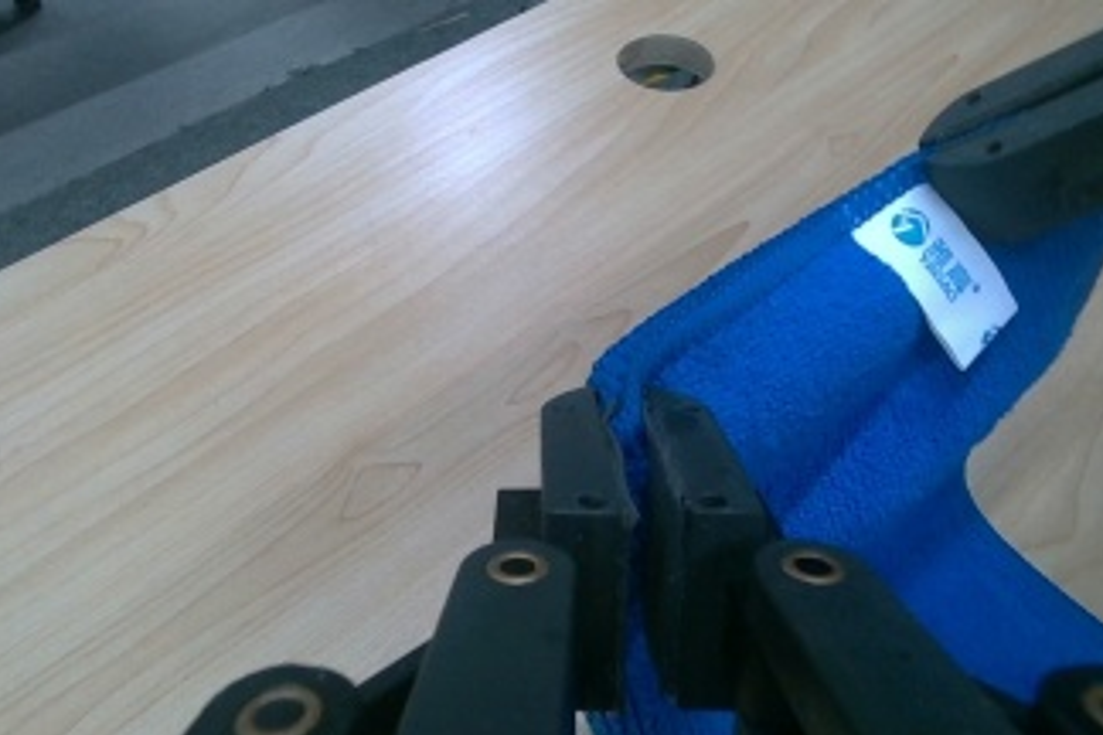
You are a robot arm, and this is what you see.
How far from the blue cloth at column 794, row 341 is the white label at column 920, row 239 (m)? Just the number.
0.052
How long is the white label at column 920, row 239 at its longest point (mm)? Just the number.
33
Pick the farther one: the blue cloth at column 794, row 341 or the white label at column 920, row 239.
white label
